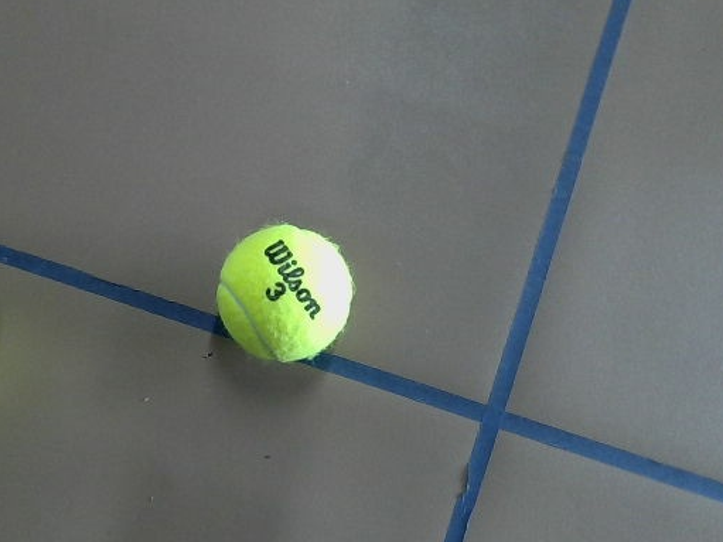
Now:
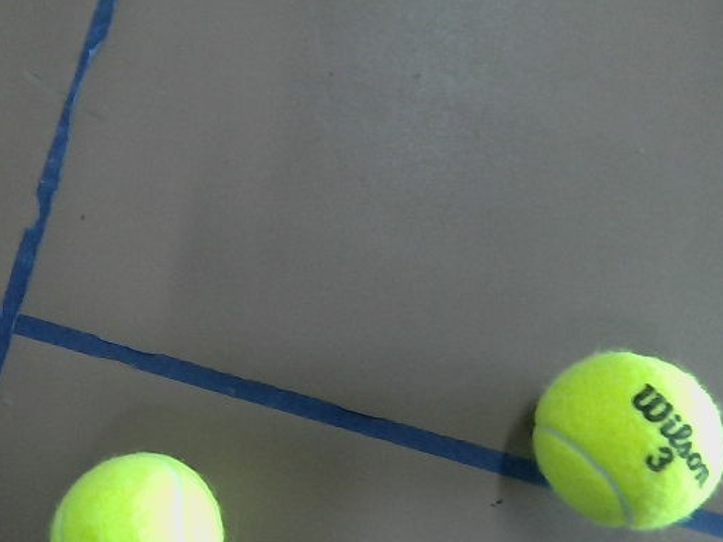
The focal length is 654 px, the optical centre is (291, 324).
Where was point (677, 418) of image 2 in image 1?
[293, 262]
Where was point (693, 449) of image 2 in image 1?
[303, 286]
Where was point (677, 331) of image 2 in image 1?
[360, 226]
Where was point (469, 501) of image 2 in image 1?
[186, 353]
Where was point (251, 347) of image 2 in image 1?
[23, 225]
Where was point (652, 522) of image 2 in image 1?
[282, 348]
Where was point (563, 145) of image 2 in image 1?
[283, 76]
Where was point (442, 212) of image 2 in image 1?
[183, 125]
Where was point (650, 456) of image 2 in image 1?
[268, 289]
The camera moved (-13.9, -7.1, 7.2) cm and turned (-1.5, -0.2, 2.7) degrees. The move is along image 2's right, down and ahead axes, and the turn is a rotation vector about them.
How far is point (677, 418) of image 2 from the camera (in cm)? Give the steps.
Same point in image 1: (293, 262)
Lens distortion: small
Without the rotation = (293, 262) rotated by (1.5, 0.2, -2.7) degrees = (292, 245)
Shift in x = 292 - 677 = -385 px
Pixels from centre = 292 - 291 = 1 px
Depth = (focal length * move right - pixels from centre * move ahead) / shift = (654 * (-13.9) - 1 * 7.2) / (-385) = (-9090.6 - 7.2) / (-385) = -9097.8 / (-385) = 23.6 cm
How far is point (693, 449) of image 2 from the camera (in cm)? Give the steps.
Same point in image 1: (303, 286)
Lens distortion: small
Without the rotation = (303, 286) rotated by (1.5, 0.2, -2.7) degrees = (303, 268)
Shift in x = 303 - 693 = -390 px
Pixels from centre = 303 - 291 = 12 px
Depth = (focal length * move right - pixels from centre * move ahead) / shift = (654 * (-13.9) - 12 * 7.2) / (-390) = (-9090.6 - 86.4) / (-390) = -9177 / (-390) = 23.5 cm
